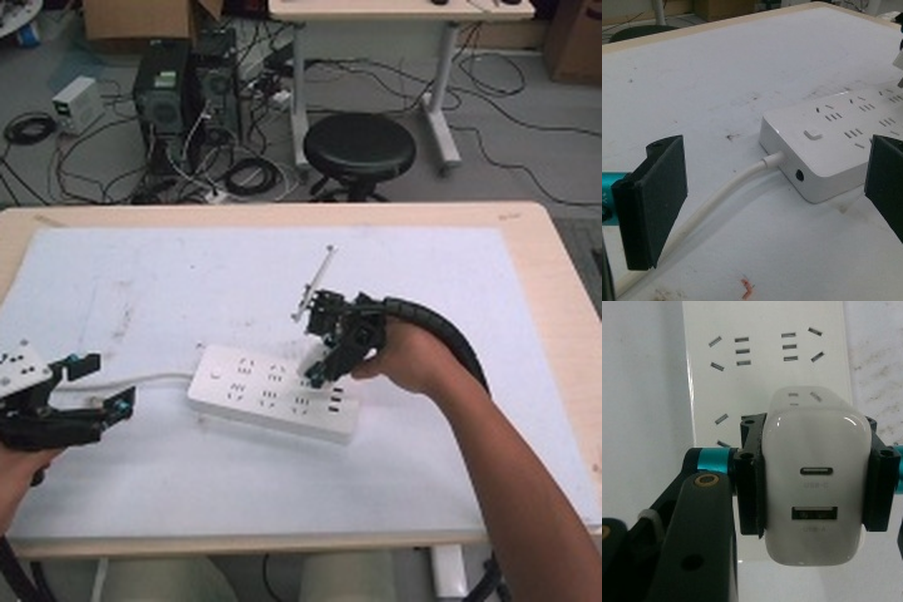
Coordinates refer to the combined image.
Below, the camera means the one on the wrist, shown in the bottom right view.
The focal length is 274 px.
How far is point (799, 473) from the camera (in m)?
0.09
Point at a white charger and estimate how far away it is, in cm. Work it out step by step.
Location: (813, 483)
Edges: (766, 476), (865, 476)
Apparent span = 865 - 766 = 99 px
Actual span ≈ 3.2 cm
Distance = focal length · actual span / apparent span = 274 · 3.2 / 99 = 8.9 cm
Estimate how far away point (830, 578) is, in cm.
17.2
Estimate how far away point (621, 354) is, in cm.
17.6
